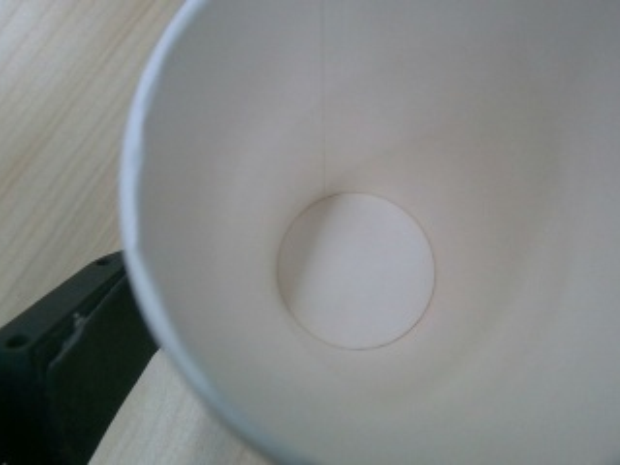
Depth to the spot at pixel (101, 181), please. Give it in centimeters. I'd estimate 17.4 cm.
Can you estimate how far the spot at pixel (101, 181) is from the spot at pixel (66, 229)? Give it in centimeters. Approximately 2.4 cm.
From where this photo was taken, how far away is the spot at pixel (314, 297)? Give it in centimeters. Roughly 15.3 cm.
Could you work out the distance between the spot at pixel (57, 262) and the spot at pixel (398, 239)? Give it in centimeters. That's roughly 13.3 cm.
